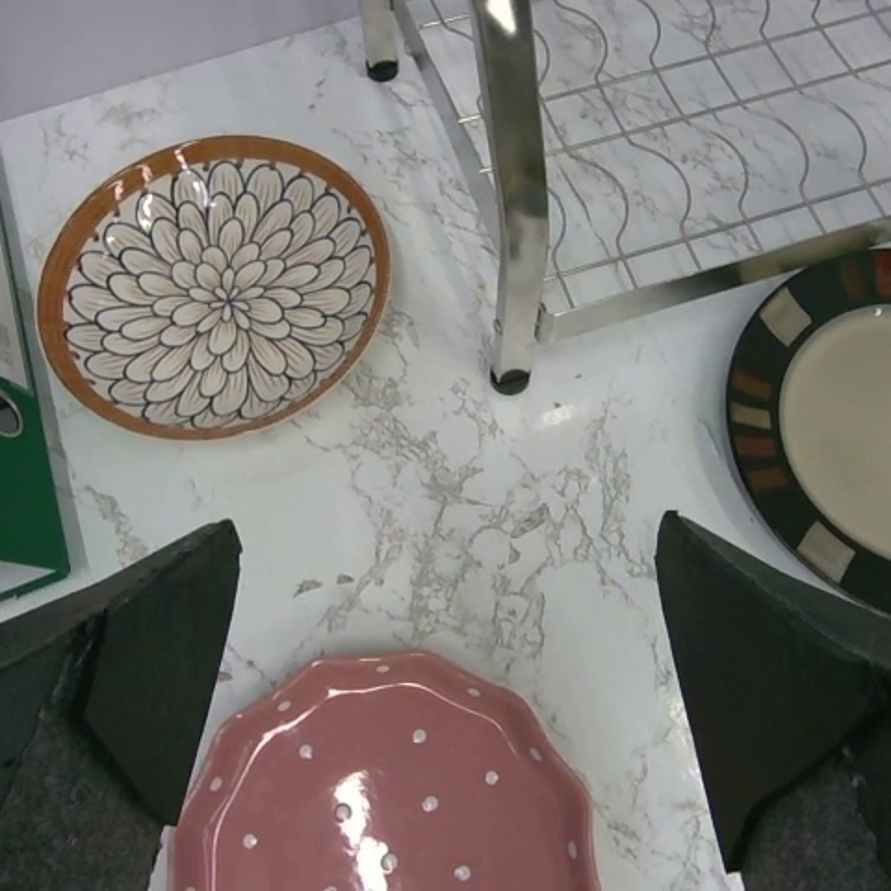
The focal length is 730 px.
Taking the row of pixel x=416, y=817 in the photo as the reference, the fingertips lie above it.
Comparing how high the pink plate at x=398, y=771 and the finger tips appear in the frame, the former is lower.
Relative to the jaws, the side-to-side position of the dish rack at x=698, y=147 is 17 centimeters right.
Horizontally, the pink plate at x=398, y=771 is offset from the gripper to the left.
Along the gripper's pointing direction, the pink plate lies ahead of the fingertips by 2 centimeters.
